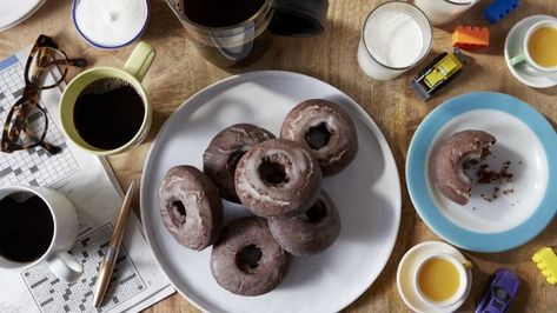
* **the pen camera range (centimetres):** 90.0
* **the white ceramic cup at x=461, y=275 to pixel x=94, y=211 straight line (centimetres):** 38.8
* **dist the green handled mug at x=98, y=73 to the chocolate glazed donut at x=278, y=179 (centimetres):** 21.5
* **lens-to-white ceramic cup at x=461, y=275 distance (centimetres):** 89.0
